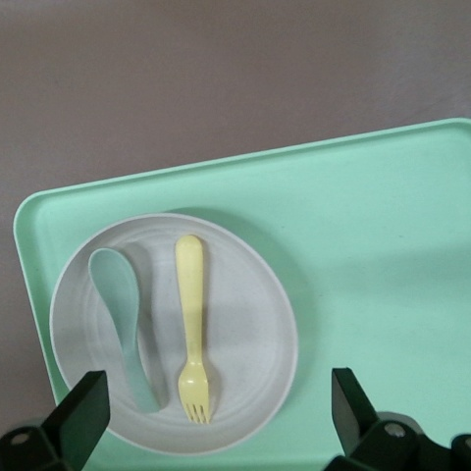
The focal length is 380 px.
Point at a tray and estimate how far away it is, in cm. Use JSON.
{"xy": [382, 230], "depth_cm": 28.0}
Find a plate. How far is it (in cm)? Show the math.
Pixel: (250, 348)
Endpoints: (88, 240), (262, 426)
Apparent size = √((262 − 88)² + (426 − 240)²) = 255 px
Physical size ≈ 19.6 cm
Distance from the camera = focal length × physical size ÷ apparent size = 380 × 19.6 ÷ 255 = 29.2 cm
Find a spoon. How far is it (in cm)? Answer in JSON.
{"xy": [113, 275], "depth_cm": 29.4}
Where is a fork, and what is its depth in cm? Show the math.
Pixel: (189, 257)
Endpoints: (186, 236), (195, 422)
Apparent size = √((195 − 186)² + (422 − 236)²) = 186 px
Physical size ≈ 15.6 cm
Distance from the camera = focal length × physical size ÷ apparent size = 380 × 15.6 ÷ 186 = 31.9 cm
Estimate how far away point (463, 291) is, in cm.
27.8
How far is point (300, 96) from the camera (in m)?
0.277
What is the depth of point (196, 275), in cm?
29.3
